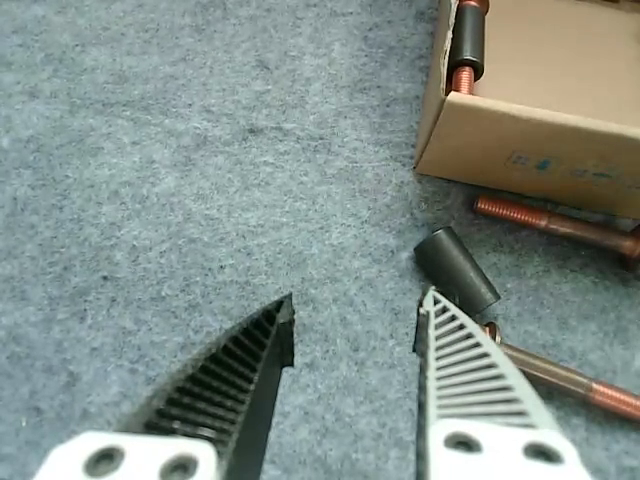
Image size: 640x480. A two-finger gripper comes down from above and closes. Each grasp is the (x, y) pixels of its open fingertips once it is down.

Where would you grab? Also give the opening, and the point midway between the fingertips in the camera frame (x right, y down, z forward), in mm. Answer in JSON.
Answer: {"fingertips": [[413, 298], [490, 254]], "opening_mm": 38, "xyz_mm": [53, 14, 181]}

